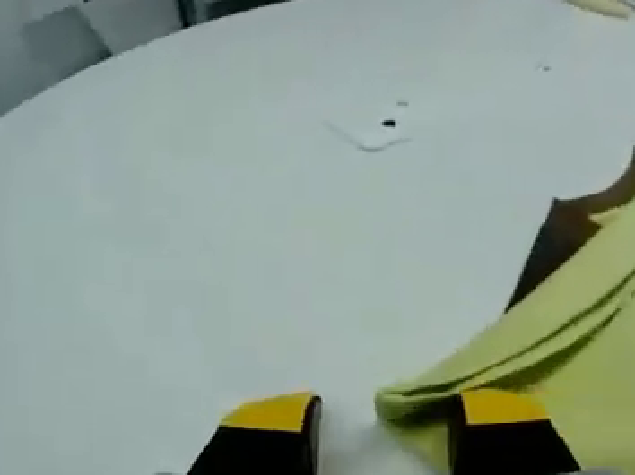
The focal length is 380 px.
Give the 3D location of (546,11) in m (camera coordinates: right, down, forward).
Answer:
(0.440, -0.458, 0.563)

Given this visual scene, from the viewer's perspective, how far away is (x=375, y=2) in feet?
1.993

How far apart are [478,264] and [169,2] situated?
7.807 feet

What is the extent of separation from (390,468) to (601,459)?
2.78 inches

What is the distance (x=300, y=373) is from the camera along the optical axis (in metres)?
0.139

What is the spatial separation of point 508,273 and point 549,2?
87.7cm

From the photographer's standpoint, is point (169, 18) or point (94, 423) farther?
point (169, 18)

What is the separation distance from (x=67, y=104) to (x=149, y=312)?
1.495 ft

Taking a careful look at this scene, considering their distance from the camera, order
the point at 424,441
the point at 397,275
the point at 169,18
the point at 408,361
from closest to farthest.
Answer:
1. the point at 424,441
2. the point at 408,361
3. the point at 397,275
4. the point at 169,18

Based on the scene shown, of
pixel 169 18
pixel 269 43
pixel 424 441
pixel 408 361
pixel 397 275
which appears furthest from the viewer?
pixel 169 18

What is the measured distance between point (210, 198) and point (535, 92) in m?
0.285

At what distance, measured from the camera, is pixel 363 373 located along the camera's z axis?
13.5 cm

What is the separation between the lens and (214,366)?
14.6cm

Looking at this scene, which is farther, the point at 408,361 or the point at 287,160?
the point at 287,160

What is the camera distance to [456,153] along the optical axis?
0.225 metres

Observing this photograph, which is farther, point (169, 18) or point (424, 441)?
point (169, 18)

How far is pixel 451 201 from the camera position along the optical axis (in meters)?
0.194

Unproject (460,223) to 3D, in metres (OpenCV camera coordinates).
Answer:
(0.071, -0.007, 0.182)

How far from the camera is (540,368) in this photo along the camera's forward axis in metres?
0.111

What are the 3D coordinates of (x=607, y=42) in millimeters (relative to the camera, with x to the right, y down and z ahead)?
(450, -316, 417)

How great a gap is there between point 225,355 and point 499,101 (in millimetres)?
276

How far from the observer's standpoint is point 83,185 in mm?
265

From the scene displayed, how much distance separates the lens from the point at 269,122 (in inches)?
11.20
